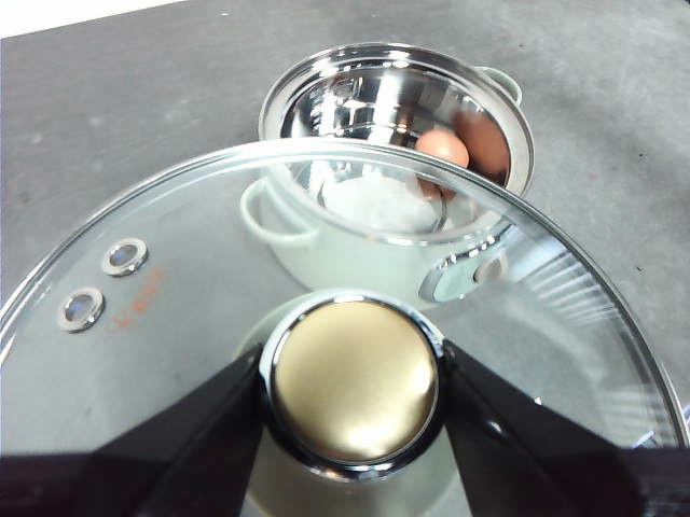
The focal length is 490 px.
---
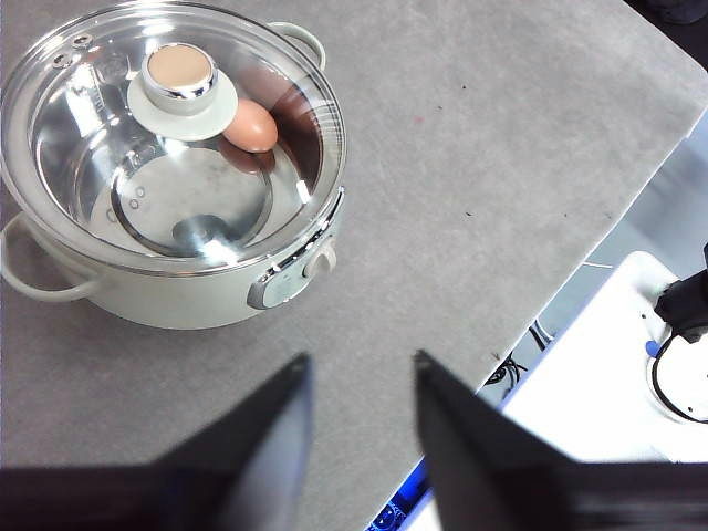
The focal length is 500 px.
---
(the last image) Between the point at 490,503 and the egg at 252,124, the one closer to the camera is the point at 490,503.
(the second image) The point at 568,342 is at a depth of 56.8cm.
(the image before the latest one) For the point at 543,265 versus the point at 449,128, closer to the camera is the point at 543,265.
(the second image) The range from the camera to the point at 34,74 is 35.9cm.
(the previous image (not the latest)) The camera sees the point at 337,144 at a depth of 20.5cm.
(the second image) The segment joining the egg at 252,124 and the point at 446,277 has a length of 24.2cm.
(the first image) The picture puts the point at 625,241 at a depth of 55.0cm.
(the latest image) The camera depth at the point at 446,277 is 52.1cm.
